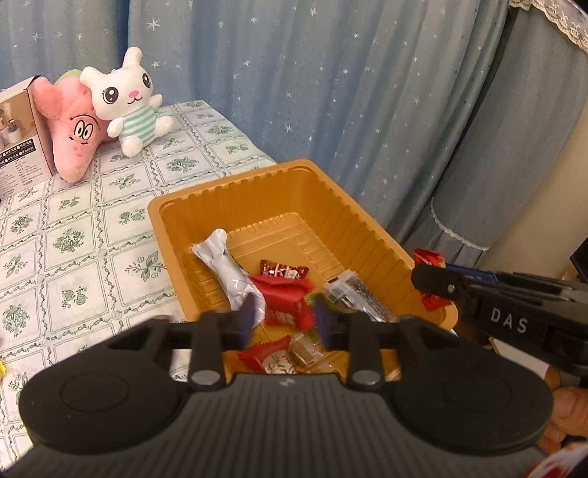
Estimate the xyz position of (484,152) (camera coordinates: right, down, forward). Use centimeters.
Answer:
(71.3, -28.9, 76.8)

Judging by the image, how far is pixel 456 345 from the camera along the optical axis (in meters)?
0.069

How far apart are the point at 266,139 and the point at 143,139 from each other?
1.596 feet

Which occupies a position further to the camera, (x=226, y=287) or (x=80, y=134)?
(x=80, y=134)

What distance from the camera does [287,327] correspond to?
0.861 feet

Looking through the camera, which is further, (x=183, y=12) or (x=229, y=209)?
(x=183, y=12)

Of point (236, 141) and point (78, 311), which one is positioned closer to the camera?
point (78, 311)

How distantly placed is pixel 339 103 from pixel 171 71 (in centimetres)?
54.5

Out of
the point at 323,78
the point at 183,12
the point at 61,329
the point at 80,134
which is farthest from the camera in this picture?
the point at 323,78

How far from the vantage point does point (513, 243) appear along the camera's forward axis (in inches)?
40.01

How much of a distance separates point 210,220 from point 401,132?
2.916ft

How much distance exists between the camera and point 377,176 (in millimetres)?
1084

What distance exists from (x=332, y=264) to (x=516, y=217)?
1.208m

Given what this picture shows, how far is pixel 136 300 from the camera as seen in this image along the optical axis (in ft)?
0.832

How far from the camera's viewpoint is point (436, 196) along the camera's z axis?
1.104m

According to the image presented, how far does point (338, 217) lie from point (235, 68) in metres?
0.567

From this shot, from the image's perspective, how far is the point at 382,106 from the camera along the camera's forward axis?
2.900 ft

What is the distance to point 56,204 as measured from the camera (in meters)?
0.318

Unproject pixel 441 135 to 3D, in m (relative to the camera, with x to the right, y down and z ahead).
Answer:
(0.640, -0.397, 0.952)

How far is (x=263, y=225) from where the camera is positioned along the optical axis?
351 millimetres

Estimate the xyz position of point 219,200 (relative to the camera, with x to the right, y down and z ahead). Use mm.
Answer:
(-76, -36, 306)

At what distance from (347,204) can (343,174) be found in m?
0.853

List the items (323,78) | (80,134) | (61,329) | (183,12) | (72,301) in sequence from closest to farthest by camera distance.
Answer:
(61,329) < (72,301) < (80,134) < (183,12) < (323,78)
